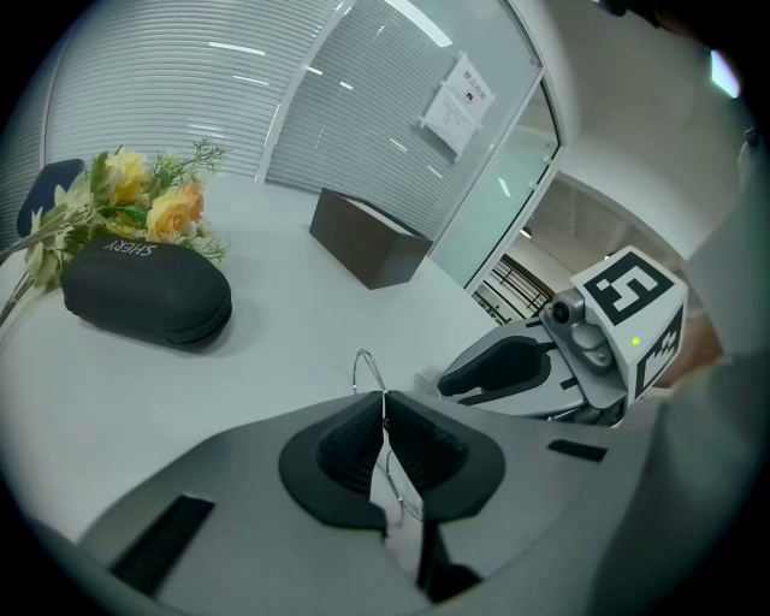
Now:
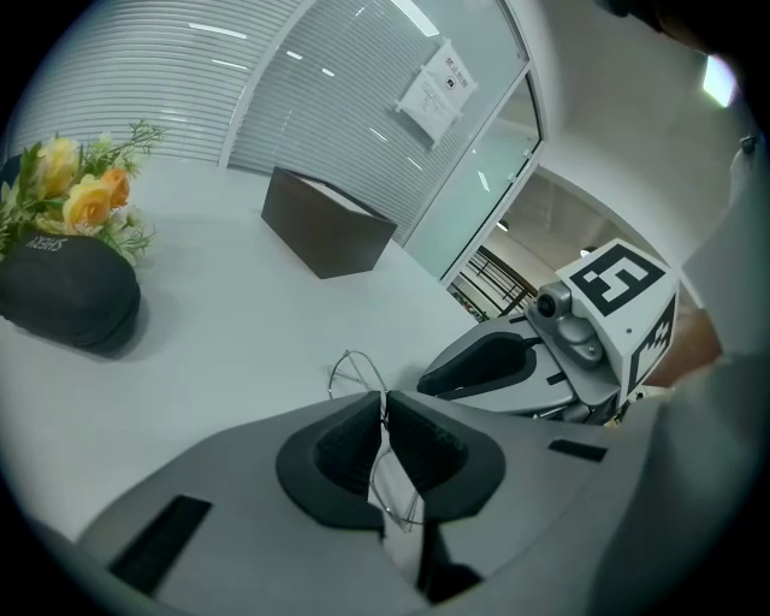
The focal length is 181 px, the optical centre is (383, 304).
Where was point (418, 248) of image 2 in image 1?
[443, 257]
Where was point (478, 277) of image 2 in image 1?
[501, 285]
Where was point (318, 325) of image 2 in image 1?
[373, 328]
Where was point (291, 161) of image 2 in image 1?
[323, 176]
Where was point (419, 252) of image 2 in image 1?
[444, 261]
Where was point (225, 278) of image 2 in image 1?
[292, 287]
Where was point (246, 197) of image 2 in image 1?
[292, 213]
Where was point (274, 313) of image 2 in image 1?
[338, 318]
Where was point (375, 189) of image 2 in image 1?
[402, 202]
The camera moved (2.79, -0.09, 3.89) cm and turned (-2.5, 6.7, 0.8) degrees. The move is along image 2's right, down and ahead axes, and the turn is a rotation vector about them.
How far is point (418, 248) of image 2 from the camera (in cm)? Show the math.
Match in image 1: (443, 257)
Lens distortion: small
Without the rotation = (443, 257) rotated by (2.5, -6.7, -0.8) degrees = (420, 249)
Disparity in x = 420 - 418 = 2 px, too small to triangulate
Estimated depth: about 144.6 cm
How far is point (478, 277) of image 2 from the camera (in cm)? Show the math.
Match in image 1: (501, 285)
Lens distortion: too large to triangulate
Estimated depth: about 282.6 cm
